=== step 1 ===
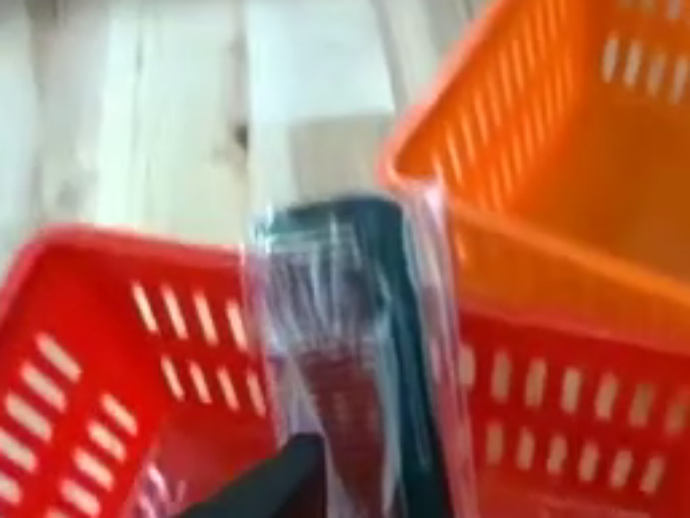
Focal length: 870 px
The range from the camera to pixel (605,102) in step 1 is 33.8 centimeters.
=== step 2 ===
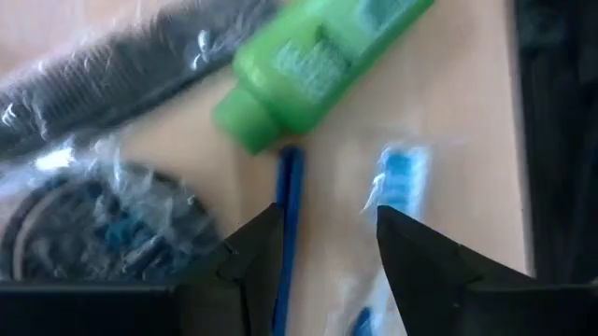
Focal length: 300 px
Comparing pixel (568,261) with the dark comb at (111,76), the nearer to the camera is the dark comb at (111,76).
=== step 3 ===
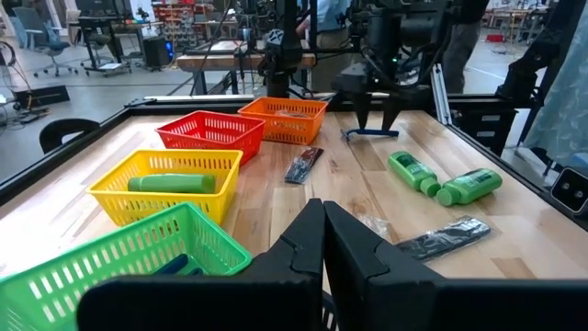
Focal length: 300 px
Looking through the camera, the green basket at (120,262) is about 30.8 centimeters away.
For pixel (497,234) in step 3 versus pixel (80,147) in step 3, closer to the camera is pixel (497,234) in step 3.
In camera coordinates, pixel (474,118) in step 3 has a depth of 90.4 centimeters.
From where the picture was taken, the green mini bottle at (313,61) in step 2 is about 10.4 centimeters away.
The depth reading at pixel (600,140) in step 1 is 33.2 centimeters.
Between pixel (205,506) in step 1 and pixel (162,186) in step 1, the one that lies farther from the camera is pixel (162,186) in step 1.
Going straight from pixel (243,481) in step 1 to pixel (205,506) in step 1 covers 0.8 centimeters.
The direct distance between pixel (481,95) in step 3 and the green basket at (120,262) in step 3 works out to 103.8 centimeters.
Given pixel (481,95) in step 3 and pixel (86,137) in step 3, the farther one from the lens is pixel (481,95) in step 3.
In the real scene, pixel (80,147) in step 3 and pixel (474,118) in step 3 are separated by 105.8 centimeters, point to point.
